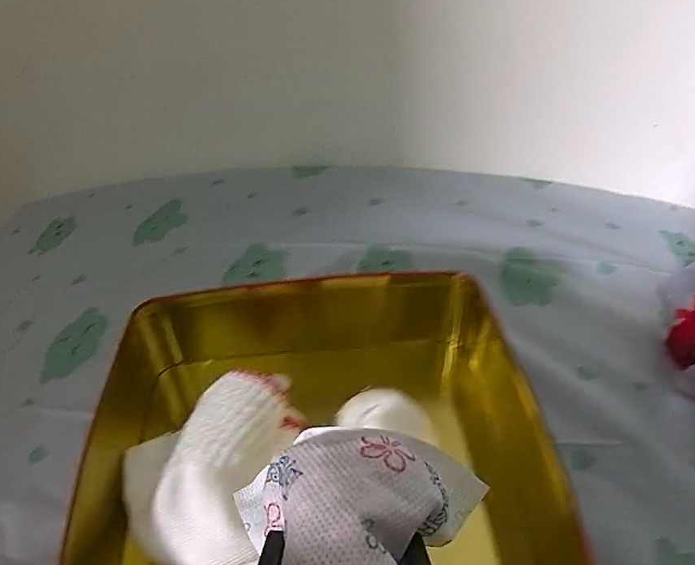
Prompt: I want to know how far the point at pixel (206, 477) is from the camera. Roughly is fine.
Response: About 16cm

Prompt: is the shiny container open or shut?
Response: open

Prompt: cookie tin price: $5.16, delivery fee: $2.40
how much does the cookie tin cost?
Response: $5.16

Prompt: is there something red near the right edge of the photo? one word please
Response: yes

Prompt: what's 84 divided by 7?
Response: 12

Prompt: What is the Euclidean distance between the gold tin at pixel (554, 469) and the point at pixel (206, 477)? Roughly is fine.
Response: About 12cm

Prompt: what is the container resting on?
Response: a cloth with green shapes on it

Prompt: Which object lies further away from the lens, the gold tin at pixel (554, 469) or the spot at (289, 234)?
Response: The spot at (289, 234)

